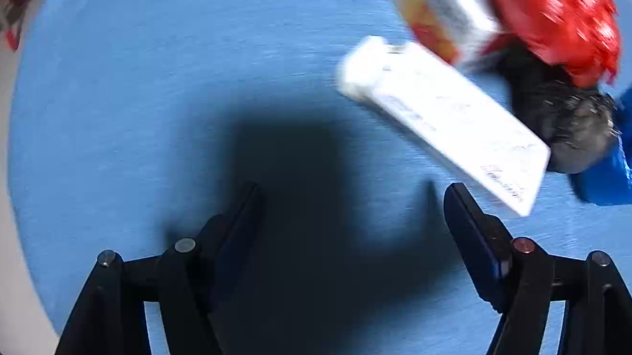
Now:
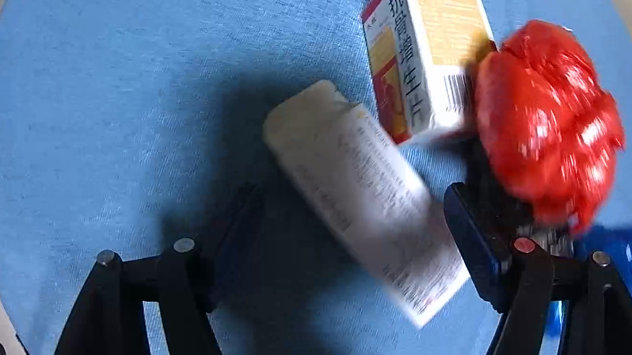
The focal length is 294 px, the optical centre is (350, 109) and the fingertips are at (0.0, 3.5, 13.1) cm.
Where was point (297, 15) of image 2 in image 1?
out of view
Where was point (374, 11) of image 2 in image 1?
out of view
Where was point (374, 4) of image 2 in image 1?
out of view
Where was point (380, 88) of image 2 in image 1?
[419, 31]
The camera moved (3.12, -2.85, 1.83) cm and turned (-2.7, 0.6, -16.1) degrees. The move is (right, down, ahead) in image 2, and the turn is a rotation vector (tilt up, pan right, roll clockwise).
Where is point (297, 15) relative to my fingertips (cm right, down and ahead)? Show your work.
Match in image 1: out of view, so can't triangulate
Depth ~ 14.3 cm
Right of the camera ~ -2.7 cm
Down from the camera ~ -4.8 cm
From the fingertips = (right, down, depth) - fingertips = (-2.7, -4.8, 14.3) - (0.0, 3.5, 13.1) = (-2.7, -8.3, 1.2) cm
Between the fingers? no
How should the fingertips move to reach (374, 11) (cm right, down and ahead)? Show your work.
Match in image 1: out of view, so can't triangulate
Depth ~ 13.8 cm
Right of the camera ~ 1.2 cm
Down from the camera ~ -4.8 cm
From the fingertips = (right, down, depth) - fingertips = (1.2, -4.8, 13.8) - (0.0, 3.5, 13.1) = (1.2, -8.3, 0.7) cm
Between the fingers? no
